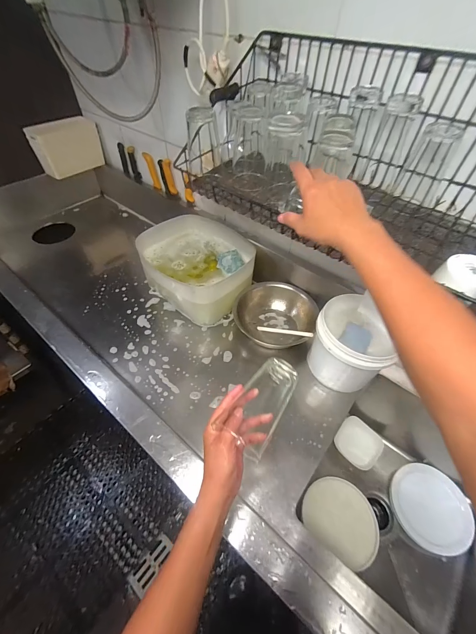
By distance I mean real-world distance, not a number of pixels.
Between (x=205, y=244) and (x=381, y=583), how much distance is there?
1218mm

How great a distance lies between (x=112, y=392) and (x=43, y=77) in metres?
1.74

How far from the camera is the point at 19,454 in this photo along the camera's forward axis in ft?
4.96

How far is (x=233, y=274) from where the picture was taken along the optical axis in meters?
0.85

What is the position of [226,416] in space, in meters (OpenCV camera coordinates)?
(-0.019, 0.157, 0.427)

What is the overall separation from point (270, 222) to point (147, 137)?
2.837ft

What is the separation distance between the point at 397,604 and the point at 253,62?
1492 mm

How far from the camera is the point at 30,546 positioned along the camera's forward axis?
1.24m

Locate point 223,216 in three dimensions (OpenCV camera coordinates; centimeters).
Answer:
(-5.6, -39.4, 106.7)

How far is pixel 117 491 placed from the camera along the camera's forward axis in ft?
4.50

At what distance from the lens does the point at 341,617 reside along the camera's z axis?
0.49m

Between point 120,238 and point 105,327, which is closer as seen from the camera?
point 105,327

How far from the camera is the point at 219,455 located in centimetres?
40.0

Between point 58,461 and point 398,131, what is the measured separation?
195.2cm

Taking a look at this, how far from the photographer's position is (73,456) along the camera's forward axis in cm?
147.9

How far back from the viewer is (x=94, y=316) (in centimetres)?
95.1

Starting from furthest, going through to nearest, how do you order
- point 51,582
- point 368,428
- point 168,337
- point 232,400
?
point 51,582 → point 368,428 → point 168,337 → point 232,400

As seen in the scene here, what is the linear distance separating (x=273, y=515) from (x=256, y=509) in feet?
0.12

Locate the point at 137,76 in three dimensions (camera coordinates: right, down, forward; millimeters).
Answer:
(-344, -826, 931)

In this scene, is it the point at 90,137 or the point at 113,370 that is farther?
the point at 90,137

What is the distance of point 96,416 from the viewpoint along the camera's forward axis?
161.2cm

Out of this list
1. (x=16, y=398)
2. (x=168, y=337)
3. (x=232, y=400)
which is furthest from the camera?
(x=16, y=398)

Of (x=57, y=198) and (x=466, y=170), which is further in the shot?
(x=57, y=198)
